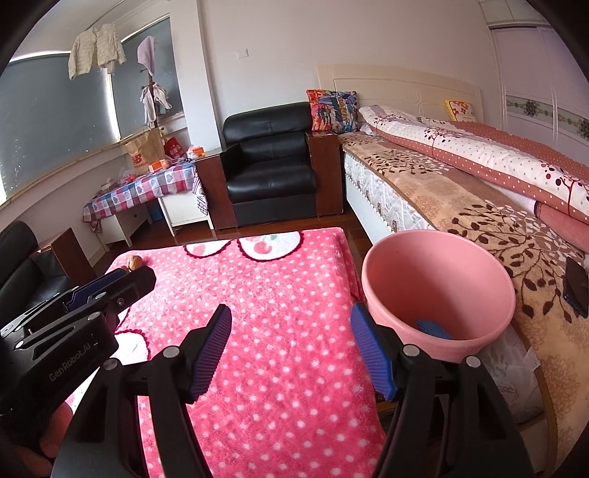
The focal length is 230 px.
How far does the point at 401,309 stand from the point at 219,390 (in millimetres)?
346

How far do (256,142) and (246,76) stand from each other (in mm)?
674

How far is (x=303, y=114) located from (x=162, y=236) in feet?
4.98

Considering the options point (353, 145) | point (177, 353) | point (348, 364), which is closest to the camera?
point (177, 353)

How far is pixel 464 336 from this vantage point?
0.956 feet

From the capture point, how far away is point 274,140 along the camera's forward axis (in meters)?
1.62

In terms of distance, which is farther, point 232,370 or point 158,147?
point 158,147

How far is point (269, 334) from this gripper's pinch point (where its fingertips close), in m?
0.15

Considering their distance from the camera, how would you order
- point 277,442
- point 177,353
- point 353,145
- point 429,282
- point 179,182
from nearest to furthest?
point 177,353 < point 277,442 < point 429,282 < point 353,145 < point 179,182

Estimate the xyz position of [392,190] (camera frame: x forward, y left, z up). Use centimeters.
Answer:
(69.4, -33.6, 19.9)

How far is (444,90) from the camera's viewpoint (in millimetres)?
1376

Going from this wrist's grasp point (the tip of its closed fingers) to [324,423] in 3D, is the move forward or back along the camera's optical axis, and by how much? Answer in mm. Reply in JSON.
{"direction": "forward", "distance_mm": 28}

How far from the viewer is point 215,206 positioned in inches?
57.17

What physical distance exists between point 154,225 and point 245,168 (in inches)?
45.31

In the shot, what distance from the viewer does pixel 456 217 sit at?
0.40m

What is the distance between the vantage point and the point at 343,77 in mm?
1439

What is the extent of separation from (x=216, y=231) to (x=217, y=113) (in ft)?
3.65

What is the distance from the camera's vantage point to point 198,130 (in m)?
1.70

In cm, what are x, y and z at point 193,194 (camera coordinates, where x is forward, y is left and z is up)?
(144.1, 68.8, 38.6)

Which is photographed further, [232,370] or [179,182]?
[179,182]

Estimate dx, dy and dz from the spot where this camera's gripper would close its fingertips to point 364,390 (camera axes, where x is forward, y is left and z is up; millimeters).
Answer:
(44, -66, -94)

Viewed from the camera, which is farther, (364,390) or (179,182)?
(179,182)

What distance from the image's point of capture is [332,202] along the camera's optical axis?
56.86 inches

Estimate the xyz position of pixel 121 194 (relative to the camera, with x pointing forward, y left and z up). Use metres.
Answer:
(1.371, 1.346, 0.433)

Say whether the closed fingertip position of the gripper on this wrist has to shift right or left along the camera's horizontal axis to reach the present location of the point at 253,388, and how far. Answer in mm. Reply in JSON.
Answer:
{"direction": "left", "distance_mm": 41}

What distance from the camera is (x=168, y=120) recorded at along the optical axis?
1.68 metres

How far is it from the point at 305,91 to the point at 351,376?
2025mm
